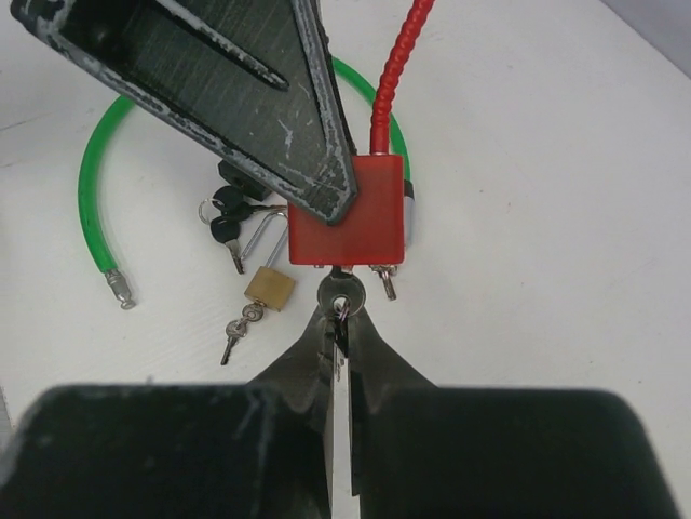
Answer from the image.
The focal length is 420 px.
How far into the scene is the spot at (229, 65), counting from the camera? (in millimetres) Roughly 106 mm from the viewpoint.
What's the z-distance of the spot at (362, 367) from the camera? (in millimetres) 88 mm.
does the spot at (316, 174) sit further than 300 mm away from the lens No
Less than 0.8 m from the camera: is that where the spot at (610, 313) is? Yes
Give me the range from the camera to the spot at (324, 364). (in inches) It's roughly 3.6 in from the lens.
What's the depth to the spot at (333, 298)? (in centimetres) It's roughly 13.4 cm from the lens.
